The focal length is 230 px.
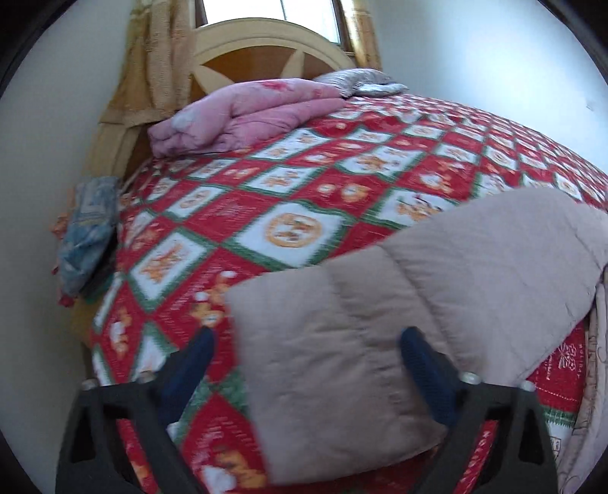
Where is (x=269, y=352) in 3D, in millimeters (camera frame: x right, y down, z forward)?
(-21, 51, 124)

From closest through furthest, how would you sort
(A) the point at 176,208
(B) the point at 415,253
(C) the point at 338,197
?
(B) the point at 415,253
(C) the point at 338,197
(A) the point at 176,208

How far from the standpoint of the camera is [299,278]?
6.07 inches

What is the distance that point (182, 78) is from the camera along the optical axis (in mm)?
628

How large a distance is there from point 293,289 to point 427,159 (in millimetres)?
331

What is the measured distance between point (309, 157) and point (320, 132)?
169 millimetres

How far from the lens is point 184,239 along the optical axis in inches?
9.64

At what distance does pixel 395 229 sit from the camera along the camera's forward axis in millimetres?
205

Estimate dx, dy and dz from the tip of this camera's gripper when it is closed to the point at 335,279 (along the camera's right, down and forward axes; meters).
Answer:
(0.019, -0.024, 0.018)

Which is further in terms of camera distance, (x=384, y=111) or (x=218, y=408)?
(x=384, y=111)

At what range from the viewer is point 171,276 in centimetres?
20.2

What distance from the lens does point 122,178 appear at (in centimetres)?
68.6

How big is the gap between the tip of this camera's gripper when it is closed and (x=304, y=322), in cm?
0.2

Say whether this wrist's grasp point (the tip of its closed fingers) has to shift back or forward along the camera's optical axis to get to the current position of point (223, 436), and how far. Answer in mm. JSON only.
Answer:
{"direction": "back", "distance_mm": 31}

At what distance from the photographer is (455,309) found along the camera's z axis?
121 mm

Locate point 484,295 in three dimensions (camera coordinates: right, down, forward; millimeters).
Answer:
(117, 22, 120)

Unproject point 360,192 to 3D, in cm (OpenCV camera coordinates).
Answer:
(6.3, -8.1, 25.9)

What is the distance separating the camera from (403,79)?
159.6 centimetres

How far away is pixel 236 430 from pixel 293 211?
0.209 metres

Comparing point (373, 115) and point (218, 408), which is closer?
point (218, 408)

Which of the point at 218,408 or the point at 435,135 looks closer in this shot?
the point at 218,408

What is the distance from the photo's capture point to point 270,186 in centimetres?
30.2

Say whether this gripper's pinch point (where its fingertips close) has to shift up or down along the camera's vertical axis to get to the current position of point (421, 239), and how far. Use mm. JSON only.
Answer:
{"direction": "up", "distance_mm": 52}

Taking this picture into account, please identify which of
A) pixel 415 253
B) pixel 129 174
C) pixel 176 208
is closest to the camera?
pixel 415 253

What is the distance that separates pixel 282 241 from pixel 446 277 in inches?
5.52

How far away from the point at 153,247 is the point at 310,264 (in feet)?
0.684

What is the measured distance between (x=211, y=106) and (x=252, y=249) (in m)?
0.438
